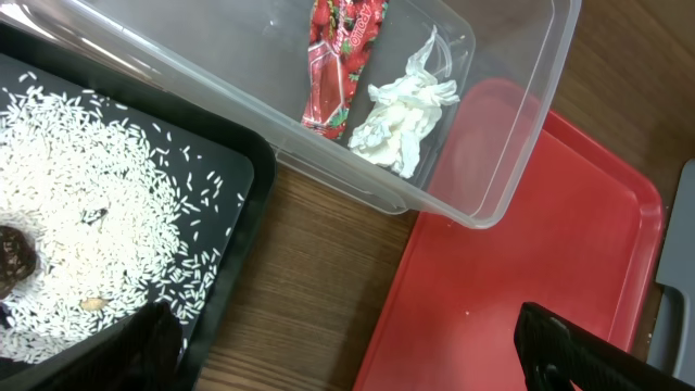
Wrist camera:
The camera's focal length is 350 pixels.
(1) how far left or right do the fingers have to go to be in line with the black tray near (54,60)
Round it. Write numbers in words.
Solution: sixteen centimetres left
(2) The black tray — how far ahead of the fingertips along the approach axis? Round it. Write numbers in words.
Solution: fourteen centimetres
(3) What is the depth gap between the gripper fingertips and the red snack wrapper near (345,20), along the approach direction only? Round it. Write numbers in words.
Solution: twenty-three centimetres
